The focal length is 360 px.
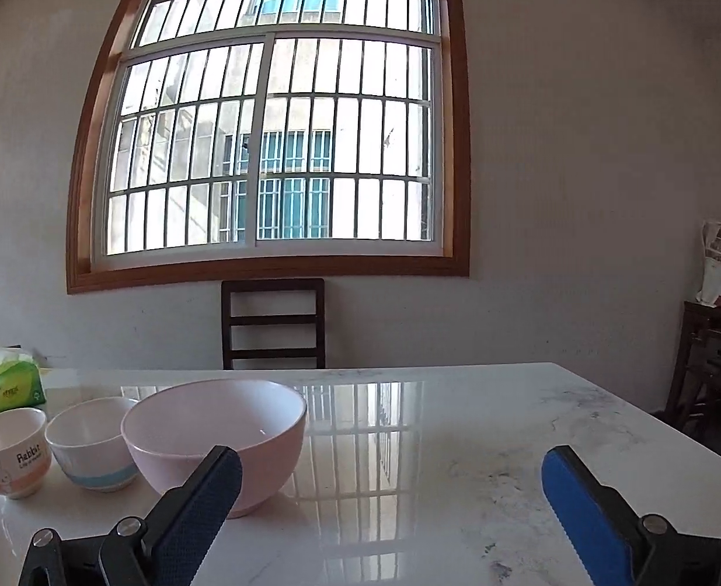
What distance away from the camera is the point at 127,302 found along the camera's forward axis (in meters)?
1.092

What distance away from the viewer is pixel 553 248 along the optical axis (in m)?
1.275

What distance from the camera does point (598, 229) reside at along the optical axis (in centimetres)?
129.3

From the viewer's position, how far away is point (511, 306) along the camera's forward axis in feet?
4.168

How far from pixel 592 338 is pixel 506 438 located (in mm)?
1301

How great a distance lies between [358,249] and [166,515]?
126.2 centimetres

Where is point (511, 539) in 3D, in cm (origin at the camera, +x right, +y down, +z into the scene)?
(10.6, 17.3, 19.5)

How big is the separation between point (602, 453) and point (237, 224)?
135.5 centimetres

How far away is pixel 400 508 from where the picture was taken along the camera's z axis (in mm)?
246

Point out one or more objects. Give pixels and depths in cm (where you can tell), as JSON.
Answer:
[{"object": "blue-base bowl", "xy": [88, 442]}, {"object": "pink bowl", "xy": [213, 433], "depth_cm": 28.8}]

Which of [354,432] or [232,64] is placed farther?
[232,64]

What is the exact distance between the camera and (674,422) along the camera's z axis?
1.397m

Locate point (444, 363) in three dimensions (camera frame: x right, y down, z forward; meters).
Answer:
(0.302, 0.253, 1.253)

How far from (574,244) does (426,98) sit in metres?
0.866

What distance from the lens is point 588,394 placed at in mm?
464

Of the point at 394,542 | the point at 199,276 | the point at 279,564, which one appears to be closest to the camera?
the point at 279,564

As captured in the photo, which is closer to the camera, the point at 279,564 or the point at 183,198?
the point at 279,564

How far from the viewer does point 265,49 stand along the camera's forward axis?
1.192 m
